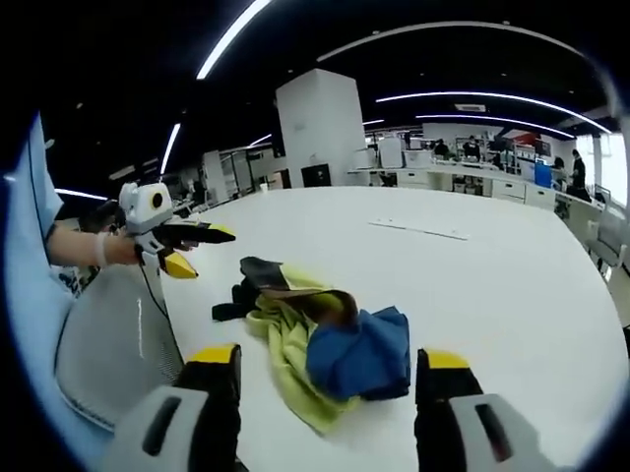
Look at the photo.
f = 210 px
camera range to the spot at pixel <448, 170> (centimetres): 201
the spot at pixel <211, 220> camera depth (centimetres): 107
distance from camera to the spot at pixel <289, 340> (centimetres): 21
range offset the spot at pixel <307, 117> behind the spot at pixel <265, 274> (centimetres): 232
more remote of the spot at pixel <372, 229> and the spot at pixel <357, 189>: spot at pixel <357, 189>
